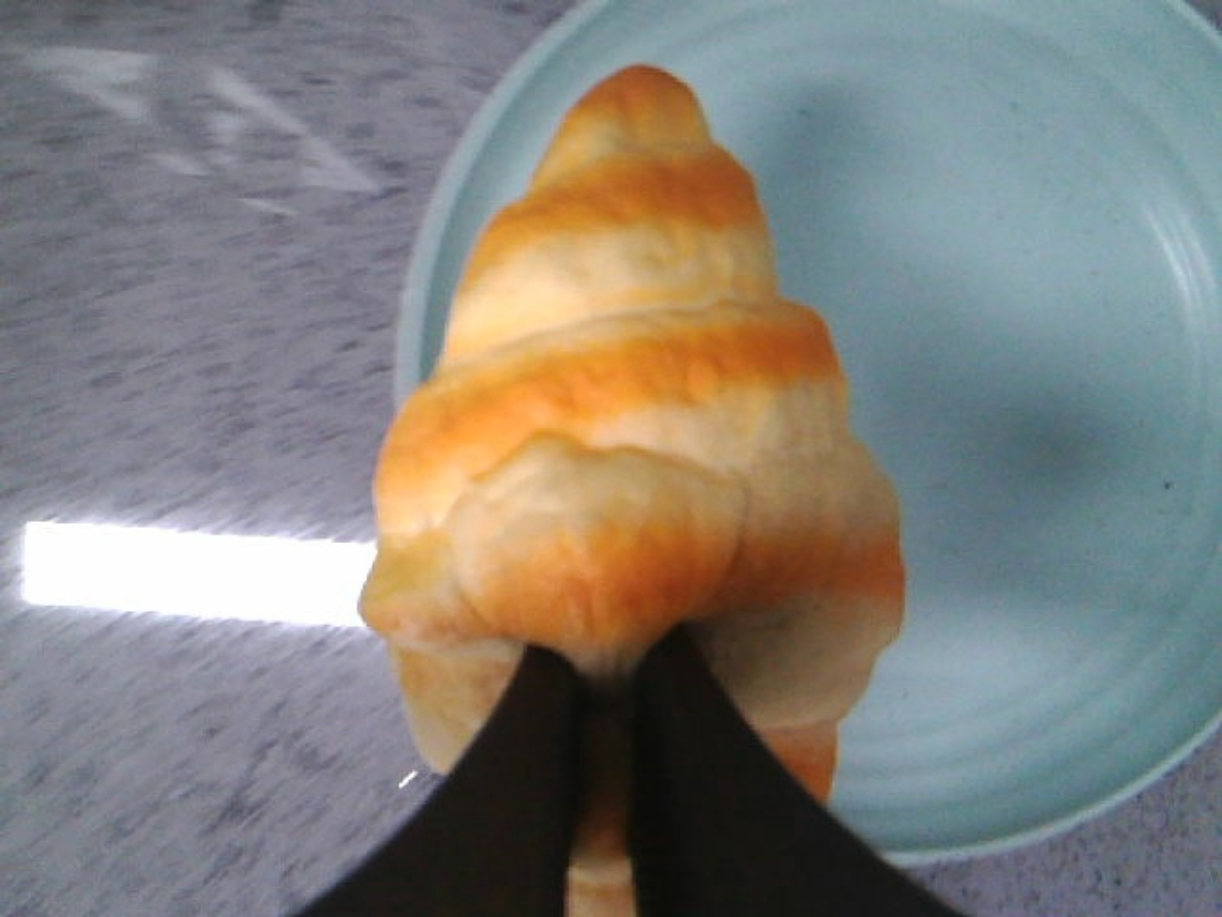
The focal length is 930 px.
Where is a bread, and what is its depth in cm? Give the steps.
Location: (625, 457)
Edges: (368, 621), (844, 382)
Span in the image = √((844 - 368)² + (621 - 382)²) = 533 px
True span ≈ 6.7 cm
Distance = focal length · true span / span in the image = 930 · 6.7 / 533 = 11.7 cm
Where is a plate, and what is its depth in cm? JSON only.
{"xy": [990, 172], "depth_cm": 21.4}
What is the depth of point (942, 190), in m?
0.21
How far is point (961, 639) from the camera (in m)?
0.22
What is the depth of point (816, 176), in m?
0.21
